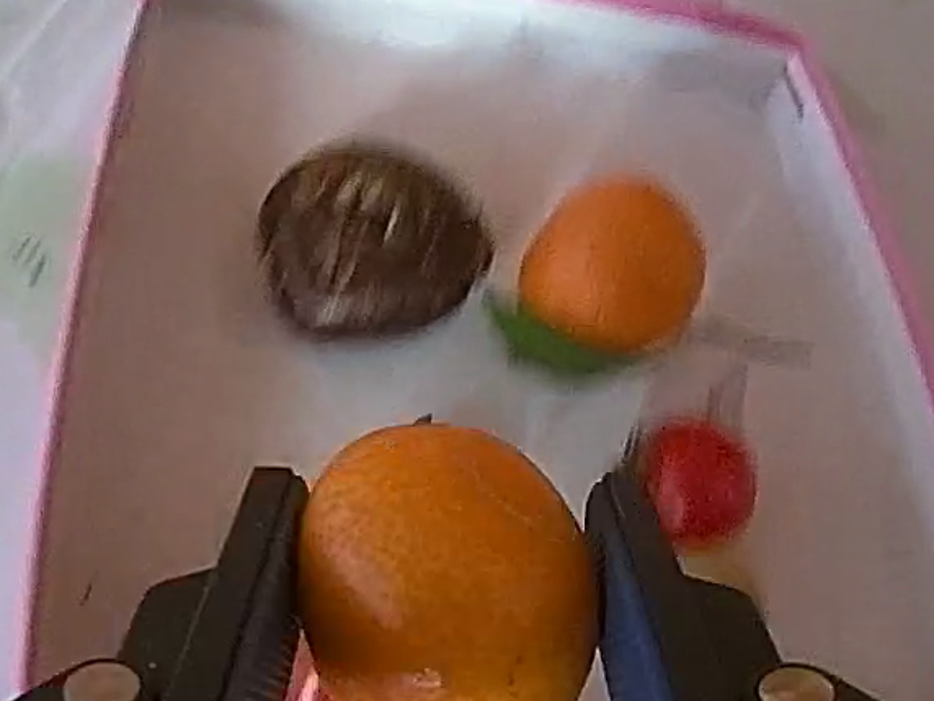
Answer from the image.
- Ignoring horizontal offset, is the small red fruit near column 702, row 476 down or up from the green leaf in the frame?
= down
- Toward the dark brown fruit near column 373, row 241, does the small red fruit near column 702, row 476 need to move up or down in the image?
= up
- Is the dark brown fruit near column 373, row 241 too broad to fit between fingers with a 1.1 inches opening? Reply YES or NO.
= YES
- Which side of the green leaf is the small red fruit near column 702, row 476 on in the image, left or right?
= right
